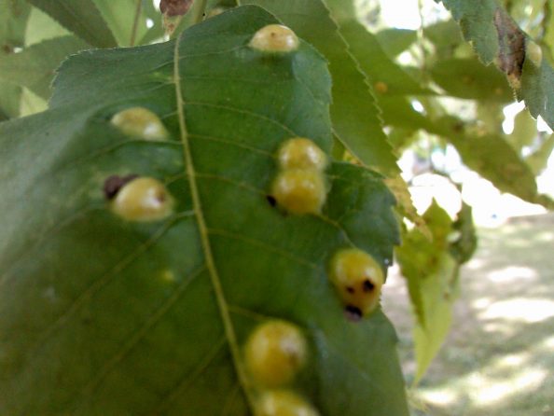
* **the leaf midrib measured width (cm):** 0.1
